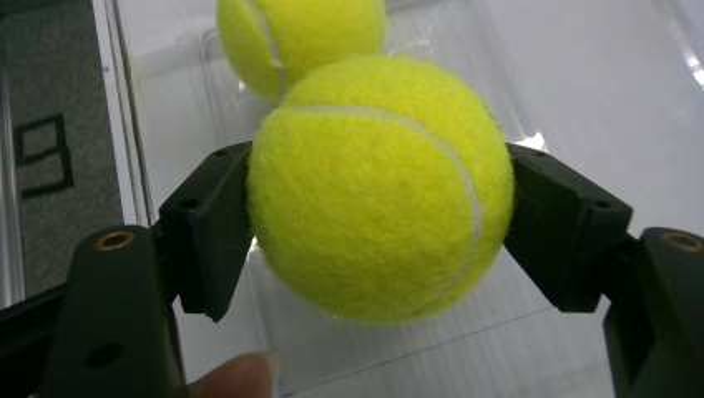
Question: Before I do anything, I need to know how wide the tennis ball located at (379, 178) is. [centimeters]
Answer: Side to side, the width of the tennis ball located at (379, 178) is about 6.6 cm.

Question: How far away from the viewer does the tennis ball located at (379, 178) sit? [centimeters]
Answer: Measured from the camera, the tennis ball located at (379, 178) is 7.7 cm away.

